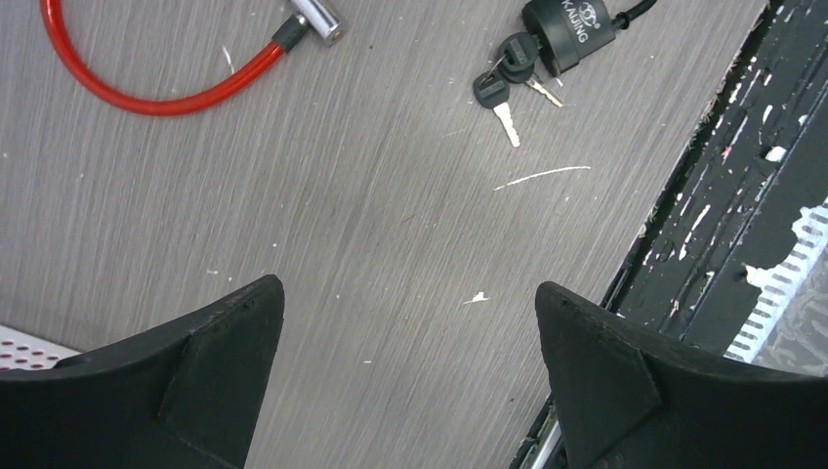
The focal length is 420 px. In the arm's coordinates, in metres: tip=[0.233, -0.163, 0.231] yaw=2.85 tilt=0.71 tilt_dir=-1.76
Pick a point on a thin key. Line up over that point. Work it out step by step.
Thin key: pixel (490, 87)
Going straight down, the gripper lands at: (433, 216)
Gap right in the picture ≈ 0.045 m
Gap up in the picture ≈ 0.104 m
Picture right, in the arm's axes = (cos(yaw), sin(yaw)) = (cos(2.85), sin(2.85)) = (-0.958, 0.287)
Picture up, in the arm's axes = (-sin(yaw), cos(yaw)) = (-0.287, -0.958)
Move = gap right × picture right + gap up × picture up = 0.045 × (-0.958, 0.287) + 0.104 × (-0.287, -0.958) = (-0.073, -0.087) m
Target = tip + move = (0.233, -0.163) + (-0.073, -0.087) = (0.160, -0.250) m
Length of the move = √((-0.073)² + (-0.087)²) = 0.114 m
Lined up to begin with (within 0.02 m)? 0.114 ≥ 0.02, so no
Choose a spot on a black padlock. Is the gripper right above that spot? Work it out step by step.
Black padlock: pixel (570, 24)
Going straight down, the gripper lands at: (433, 216)
Gap right in the picture ≈ 0.098 m
Gap up in the picture ≈ 0.143 m
Picture right, in the arm's axes = (cos(yaw), sin(yaw)) = (cos(2.85), sin(2.85)) = (-0.958, 0.287)
Picture up, in the arm's axes = (-sin(yaw), cos(yaw)) = (-0.287, -0.958)
Move = gap right × picture right + gap up × picture up = 0.098 × (-0.958, 0.287) + 0.143 × (-0.287, -0.958) = (-0.135, -0.109) m
Target = tip + move = (0.233, -0.163) + (-0.135, -0.109) = (0.098, -0.272) m
Length of the move = √((-0.135)² + (-0.109)²) = 0.174 m
Lined up (within 0.02 m)? 0.174 ≥ 0.02, so no
